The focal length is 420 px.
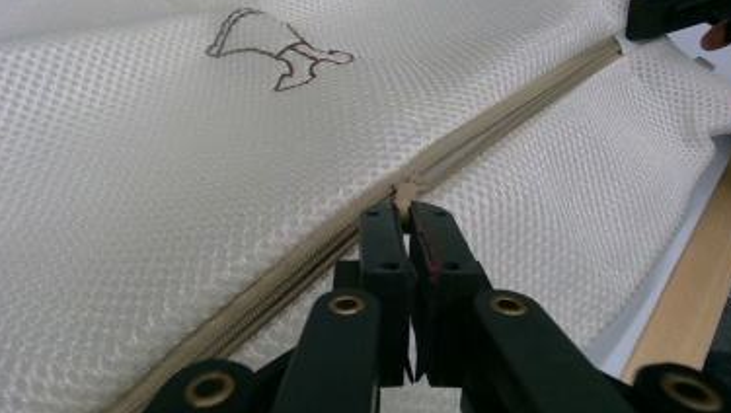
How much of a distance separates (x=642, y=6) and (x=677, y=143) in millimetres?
77

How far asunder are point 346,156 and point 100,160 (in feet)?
0.347

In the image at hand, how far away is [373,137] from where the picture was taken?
0.526 feet

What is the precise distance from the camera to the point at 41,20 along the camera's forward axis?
0.228 metres

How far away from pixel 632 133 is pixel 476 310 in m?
0.198

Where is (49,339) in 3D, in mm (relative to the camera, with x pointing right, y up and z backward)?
(-85, -36, -111)

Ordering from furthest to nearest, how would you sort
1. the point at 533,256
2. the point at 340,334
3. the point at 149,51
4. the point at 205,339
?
the point at 149,51, the point at 533,256, the point at 205,339, the point at 340,334

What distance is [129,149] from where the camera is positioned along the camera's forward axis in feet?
0.588

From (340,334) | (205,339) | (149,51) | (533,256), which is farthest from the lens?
(149,51)

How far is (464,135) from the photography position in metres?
0.169

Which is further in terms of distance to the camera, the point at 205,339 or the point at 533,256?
the point at 533,256

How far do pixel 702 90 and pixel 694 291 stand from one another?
116mm

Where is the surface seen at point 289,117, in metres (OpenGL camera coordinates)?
(-0.034, 0.039, -0.188)

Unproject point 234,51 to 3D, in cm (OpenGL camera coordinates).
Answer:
(-6.8, 8.1, -22.0)

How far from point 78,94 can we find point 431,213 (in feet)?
0.566

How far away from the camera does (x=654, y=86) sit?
0.784 ft

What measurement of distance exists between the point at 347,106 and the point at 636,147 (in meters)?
0.148

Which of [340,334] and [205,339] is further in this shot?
[205,339]

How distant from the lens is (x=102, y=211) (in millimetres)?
160

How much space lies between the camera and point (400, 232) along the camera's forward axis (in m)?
0.094

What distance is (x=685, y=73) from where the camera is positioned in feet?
0.796

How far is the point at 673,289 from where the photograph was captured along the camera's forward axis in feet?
0.803
